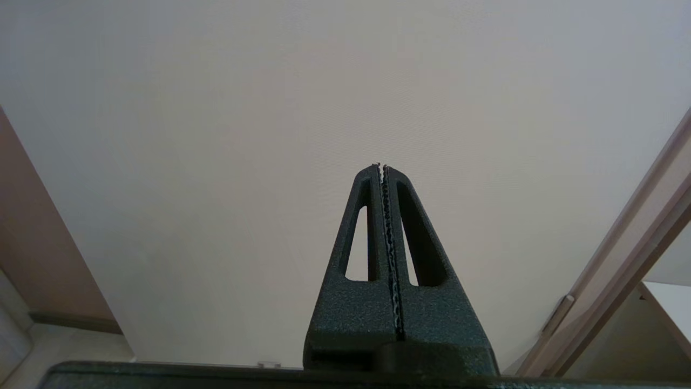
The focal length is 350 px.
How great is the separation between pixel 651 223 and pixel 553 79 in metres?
0.279

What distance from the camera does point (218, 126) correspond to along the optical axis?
46.9cm

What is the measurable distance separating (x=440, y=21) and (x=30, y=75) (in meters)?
0.515

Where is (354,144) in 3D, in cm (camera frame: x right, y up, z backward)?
(0.9, 6.9, -47.3)

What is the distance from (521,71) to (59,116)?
60.5 cm

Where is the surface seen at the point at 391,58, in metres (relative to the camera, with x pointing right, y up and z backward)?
(0.051, 0.159, -0.404)

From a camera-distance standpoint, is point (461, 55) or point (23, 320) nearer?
point (461, 55)

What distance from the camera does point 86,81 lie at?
444 millimetres

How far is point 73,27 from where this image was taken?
407mm

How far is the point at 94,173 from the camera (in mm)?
533

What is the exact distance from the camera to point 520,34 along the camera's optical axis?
1.262 feet

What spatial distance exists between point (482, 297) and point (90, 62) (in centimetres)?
69.7

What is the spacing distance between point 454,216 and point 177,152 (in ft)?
1.372

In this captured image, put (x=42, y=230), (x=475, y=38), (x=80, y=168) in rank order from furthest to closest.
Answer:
(x=42, y=230)
(x=80, y=168)
(x=475, y=38)

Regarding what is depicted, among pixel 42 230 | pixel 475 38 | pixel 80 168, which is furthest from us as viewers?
pixel 42 230

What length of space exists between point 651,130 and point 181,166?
0.624 m

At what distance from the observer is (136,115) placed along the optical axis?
468 millimetres

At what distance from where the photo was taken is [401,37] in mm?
391

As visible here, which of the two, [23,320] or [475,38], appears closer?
[475,38]

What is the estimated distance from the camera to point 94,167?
0.526m

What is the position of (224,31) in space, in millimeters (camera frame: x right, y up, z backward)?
(-141, 188, -399)

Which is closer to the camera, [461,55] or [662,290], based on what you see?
[461,55]

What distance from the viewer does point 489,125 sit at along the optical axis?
1.461ft
